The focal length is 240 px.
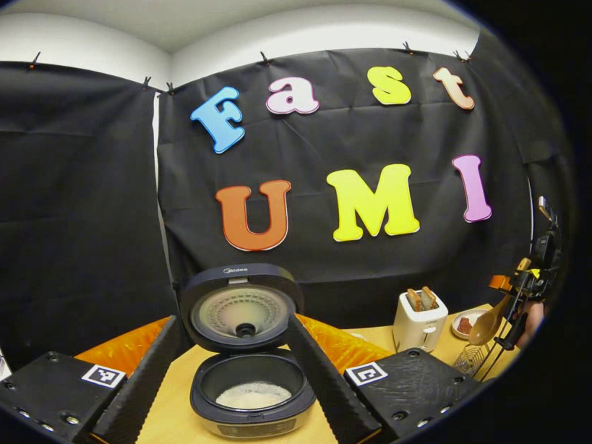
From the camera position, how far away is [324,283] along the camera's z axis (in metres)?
0.82

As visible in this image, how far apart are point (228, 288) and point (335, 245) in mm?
550

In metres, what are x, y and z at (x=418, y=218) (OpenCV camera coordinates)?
(0.450, -0.013, 0.759)

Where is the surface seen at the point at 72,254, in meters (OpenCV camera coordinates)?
(-0.751, 0.141, 0.507)

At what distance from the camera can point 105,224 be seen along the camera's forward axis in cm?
65.6

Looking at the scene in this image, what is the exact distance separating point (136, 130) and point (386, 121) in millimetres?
1083

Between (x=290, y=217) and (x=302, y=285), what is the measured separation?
294 mm

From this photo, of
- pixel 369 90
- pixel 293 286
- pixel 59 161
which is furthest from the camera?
pixel 369 90

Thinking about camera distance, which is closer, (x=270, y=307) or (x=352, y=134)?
(x=270, y=307)

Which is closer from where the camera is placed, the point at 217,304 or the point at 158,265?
the point at 217,304

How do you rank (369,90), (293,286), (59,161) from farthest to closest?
(369,90) → (59,161) → (293,286)

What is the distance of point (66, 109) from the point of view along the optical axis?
42.6 cm

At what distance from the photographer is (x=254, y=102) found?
88.7cm

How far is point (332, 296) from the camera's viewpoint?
0.81m

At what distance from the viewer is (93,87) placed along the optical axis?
520 millimetres

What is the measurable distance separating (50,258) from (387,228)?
46.26 inches

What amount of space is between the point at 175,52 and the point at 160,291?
2.33 m

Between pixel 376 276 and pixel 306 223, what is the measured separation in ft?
1.14

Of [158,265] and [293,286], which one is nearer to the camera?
[293,286]

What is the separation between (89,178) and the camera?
0.59 metres

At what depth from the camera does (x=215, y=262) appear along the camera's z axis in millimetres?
920

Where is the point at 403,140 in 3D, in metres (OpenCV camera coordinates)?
(0.433, -0.338, 0.771)

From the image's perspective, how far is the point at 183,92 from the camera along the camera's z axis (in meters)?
0.93
